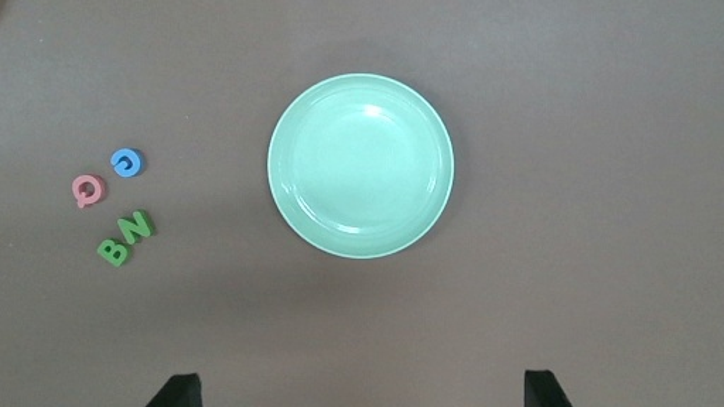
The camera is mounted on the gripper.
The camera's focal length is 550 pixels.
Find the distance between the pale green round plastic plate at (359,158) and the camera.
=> approx. 0.604m
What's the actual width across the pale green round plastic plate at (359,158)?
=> approx. 0.197m
